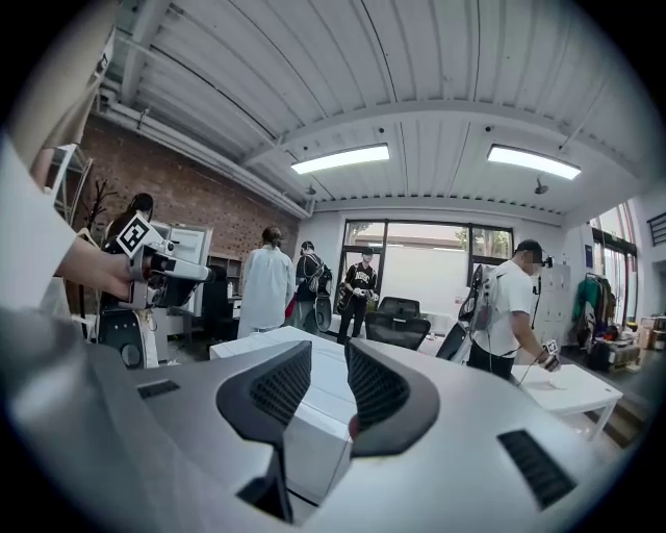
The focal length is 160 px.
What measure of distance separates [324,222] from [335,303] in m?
1.930

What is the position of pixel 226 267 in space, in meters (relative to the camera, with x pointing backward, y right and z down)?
(-2.281, -1.725, 0.063)

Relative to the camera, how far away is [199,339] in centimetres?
179.9

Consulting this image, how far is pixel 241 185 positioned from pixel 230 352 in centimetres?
294.7

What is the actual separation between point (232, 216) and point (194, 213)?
652mm

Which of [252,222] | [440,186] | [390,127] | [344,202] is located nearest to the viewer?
[390,127]

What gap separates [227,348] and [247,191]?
116.87 inches

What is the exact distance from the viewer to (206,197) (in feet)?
6.210

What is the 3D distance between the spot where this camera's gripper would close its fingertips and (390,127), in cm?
210.4

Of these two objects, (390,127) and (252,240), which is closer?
(390,127)

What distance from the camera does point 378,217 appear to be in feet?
10.683

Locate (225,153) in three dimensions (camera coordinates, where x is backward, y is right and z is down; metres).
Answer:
(-1.959, -1.742, -1.785)

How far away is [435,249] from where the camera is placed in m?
2.789

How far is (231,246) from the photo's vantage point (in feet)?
7.866

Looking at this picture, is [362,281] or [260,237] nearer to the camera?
[362,281]

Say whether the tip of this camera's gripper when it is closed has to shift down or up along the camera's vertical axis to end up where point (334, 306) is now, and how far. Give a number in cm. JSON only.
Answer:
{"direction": "down", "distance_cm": 92.6}

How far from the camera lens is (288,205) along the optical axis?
10.017 ft

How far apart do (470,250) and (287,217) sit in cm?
396.5

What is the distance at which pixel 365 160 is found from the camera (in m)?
1.547

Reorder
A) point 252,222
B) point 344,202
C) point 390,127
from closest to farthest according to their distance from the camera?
point 390,127, point 252,222, point 344,202

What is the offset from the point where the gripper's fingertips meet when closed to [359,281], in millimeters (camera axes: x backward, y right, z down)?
(-2280, 424, 231)

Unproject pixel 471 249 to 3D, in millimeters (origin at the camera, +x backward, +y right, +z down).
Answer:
(-2453, 2697, -267)

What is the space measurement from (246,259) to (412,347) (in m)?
2.844

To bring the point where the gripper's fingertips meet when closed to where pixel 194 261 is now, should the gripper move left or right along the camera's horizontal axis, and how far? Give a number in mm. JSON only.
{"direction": "left", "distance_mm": 1255}

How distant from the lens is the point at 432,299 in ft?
8.862

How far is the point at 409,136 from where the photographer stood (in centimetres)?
142.1

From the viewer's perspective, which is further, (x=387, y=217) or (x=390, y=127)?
(x=387, y=217)
